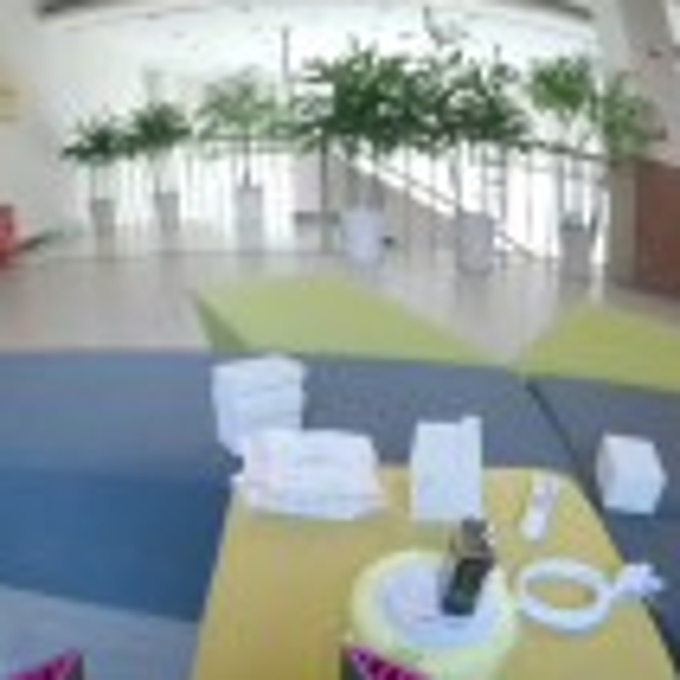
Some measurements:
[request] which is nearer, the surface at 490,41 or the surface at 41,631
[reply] The surface at 41,631.
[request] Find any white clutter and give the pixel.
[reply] 445,471
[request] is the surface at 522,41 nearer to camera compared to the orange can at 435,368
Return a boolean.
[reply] Not visible.
